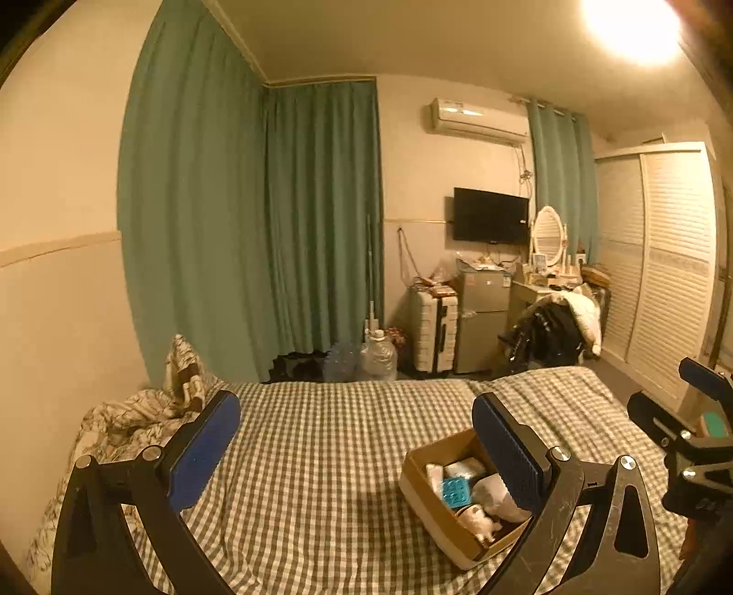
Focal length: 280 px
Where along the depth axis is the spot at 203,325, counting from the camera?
46 in
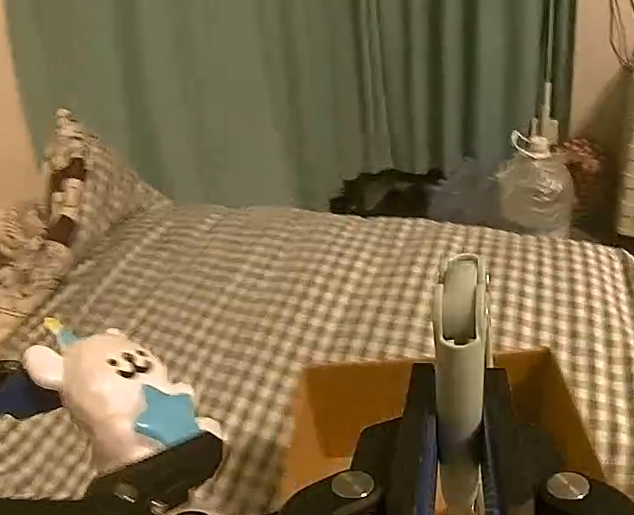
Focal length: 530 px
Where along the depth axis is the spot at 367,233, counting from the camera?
27 in
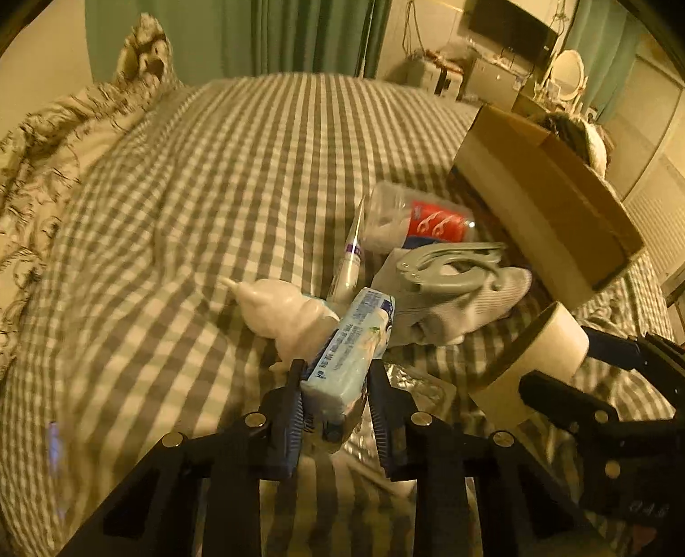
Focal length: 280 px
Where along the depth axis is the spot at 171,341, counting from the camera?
5 in
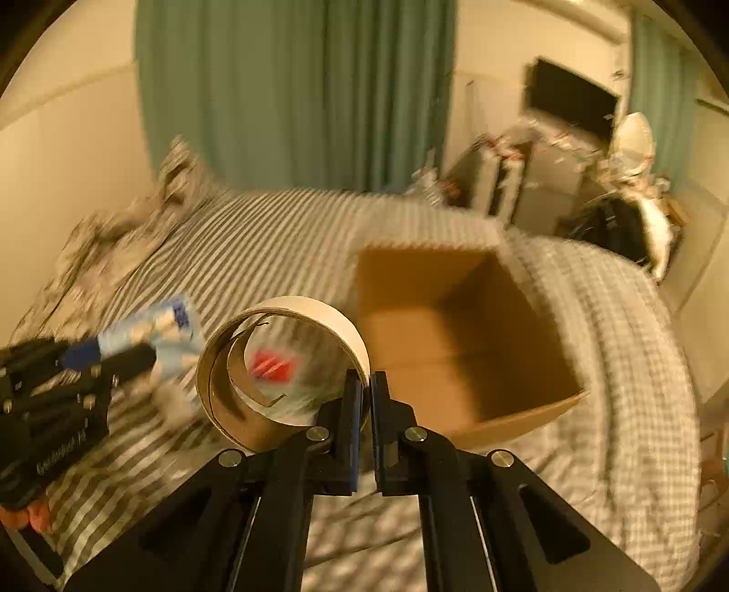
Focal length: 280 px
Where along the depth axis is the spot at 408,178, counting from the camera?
81 in
